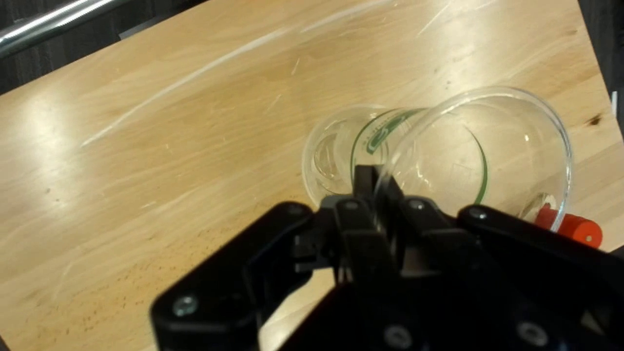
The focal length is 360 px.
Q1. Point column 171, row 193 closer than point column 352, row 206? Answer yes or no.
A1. no

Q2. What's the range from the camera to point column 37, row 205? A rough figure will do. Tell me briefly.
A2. 0.36 metres or so.

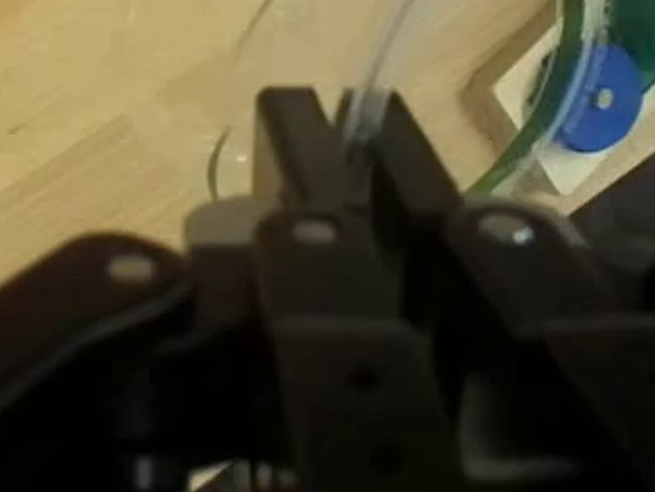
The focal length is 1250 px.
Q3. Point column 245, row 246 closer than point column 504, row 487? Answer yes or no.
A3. no

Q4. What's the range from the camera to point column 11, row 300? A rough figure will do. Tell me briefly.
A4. 0.11 metres or so.

